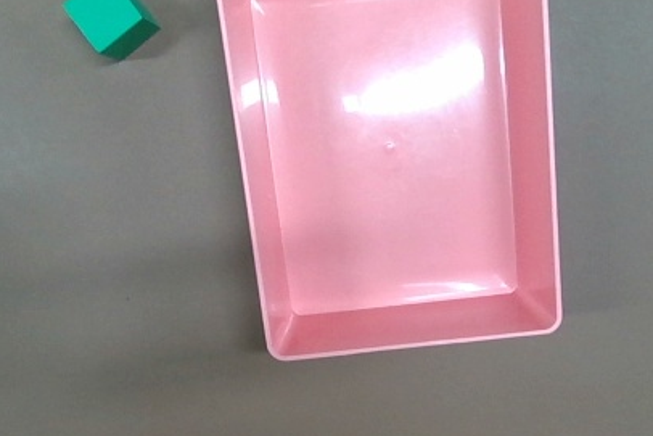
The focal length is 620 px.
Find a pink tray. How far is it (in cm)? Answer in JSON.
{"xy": [386, 45], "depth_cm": 55.3}
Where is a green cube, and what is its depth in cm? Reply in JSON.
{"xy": [103, 8], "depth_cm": 51.0}
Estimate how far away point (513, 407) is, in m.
0.625
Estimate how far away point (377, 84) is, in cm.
56.1
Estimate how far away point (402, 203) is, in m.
0.583
